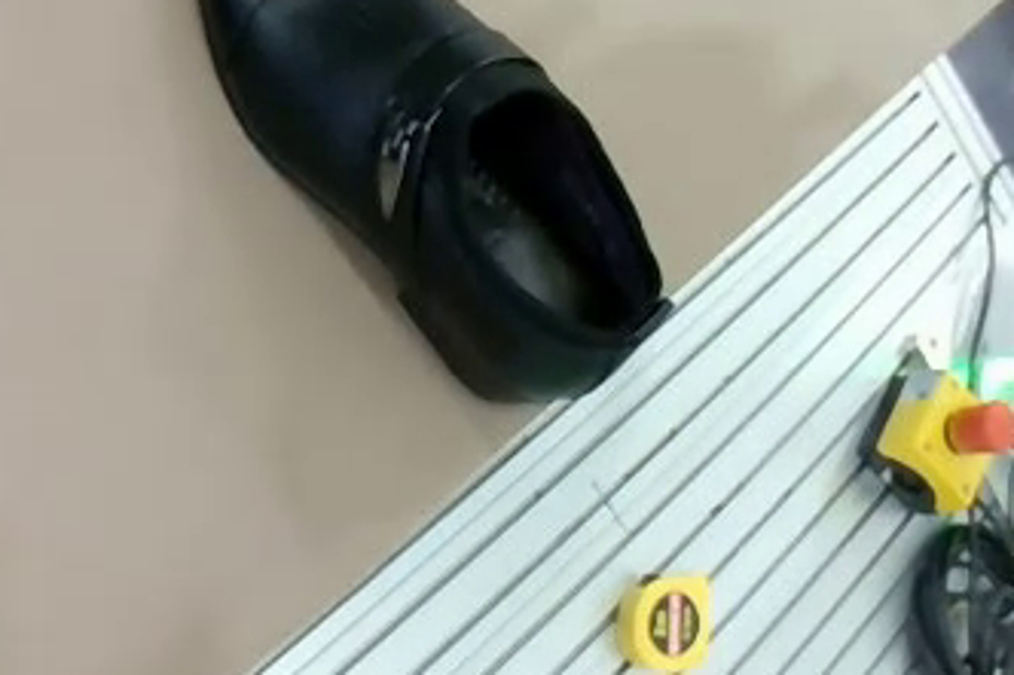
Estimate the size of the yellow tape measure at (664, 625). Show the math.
Actual size ≈ 6.0 cm
Opposite edges: (664, 575), (664, 673)
Apparent size = 673 − 575 = 98 px
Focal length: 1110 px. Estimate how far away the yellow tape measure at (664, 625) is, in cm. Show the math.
Depth = focal length × actual size / apparent size = 1110 × 6.0 / 98 = 68.0 cm
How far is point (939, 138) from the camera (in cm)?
83.2
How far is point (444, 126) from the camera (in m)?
0.39
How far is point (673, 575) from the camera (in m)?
0.69
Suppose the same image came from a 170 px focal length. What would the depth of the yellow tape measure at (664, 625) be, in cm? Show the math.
Depth = focal length × actual size / apparent size = 170 × 6.0 / 98 = 10.4 cm
